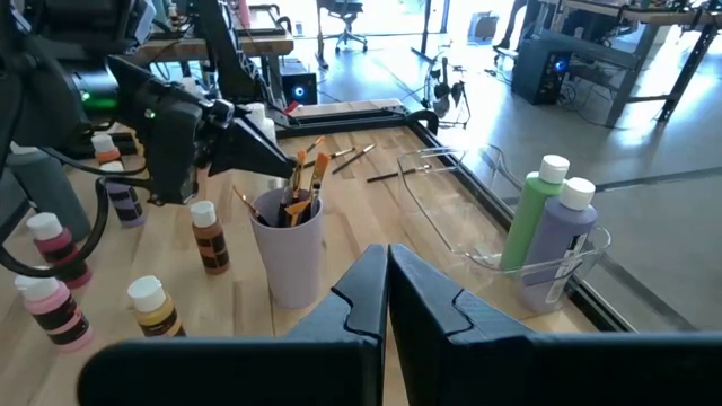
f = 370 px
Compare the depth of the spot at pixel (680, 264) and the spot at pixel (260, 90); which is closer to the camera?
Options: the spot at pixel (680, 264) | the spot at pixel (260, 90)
the spot at pixel (260, 90)
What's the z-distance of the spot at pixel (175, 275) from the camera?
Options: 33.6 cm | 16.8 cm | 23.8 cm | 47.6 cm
47.6 cm
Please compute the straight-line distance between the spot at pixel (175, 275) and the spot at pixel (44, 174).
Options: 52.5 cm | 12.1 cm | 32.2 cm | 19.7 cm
19.7 cm
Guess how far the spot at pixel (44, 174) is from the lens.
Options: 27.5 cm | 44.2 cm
44.2 cm
